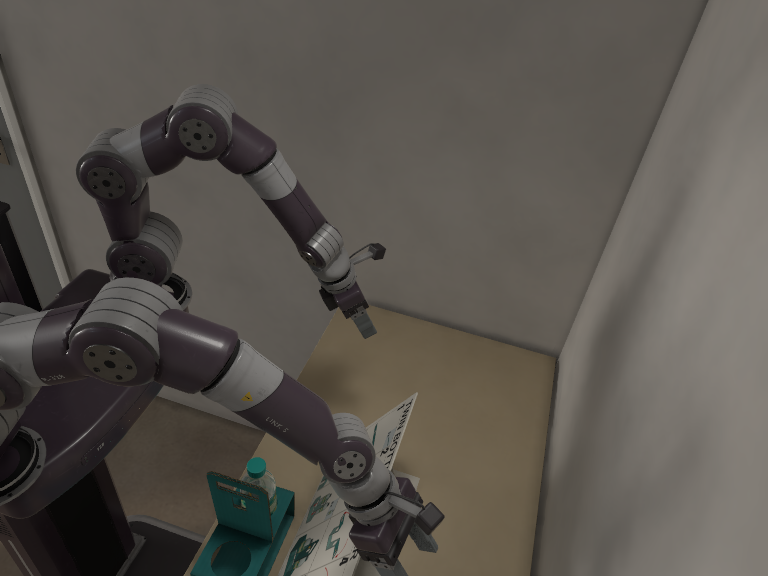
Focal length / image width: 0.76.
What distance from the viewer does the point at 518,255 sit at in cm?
142.8

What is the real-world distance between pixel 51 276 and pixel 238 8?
1291mm

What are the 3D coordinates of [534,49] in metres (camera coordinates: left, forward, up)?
(-0.291, 1.137, 0.461)

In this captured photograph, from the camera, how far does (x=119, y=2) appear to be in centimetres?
134.4

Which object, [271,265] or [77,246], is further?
[77,246]

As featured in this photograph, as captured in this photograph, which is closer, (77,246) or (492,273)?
(492,273)

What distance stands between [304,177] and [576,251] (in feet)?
2.25

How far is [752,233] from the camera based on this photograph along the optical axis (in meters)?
0.56

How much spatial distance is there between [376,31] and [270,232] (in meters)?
0.63

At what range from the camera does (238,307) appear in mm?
1855

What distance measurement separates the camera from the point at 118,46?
1415 mm

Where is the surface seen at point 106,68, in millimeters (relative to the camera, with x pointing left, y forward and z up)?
(690, 1464, 546)

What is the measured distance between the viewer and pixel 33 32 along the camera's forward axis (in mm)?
1465

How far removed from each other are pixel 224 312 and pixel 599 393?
4.108 feet

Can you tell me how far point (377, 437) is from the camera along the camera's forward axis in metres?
1.10

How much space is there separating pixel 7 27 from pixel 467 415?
1.49 metres

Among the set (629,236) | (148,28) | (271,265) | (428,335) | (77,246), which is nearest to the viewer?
(629,236)

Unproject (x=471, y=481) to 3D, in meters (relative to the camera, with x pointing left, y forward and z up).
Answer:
(-0.186, 1.252, -0.412)

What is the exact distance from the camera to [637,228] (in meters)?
1.07

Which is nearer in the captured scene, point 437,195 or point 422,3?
point 422,3

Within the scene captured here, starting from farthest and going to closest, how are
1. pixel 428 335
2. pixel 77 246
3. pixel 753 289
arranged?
pixel 77 246, pixel 428 335, pixel 753 289

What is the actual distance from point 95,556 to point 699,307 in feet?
4.73

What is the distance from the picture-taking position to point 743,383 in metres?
0.50
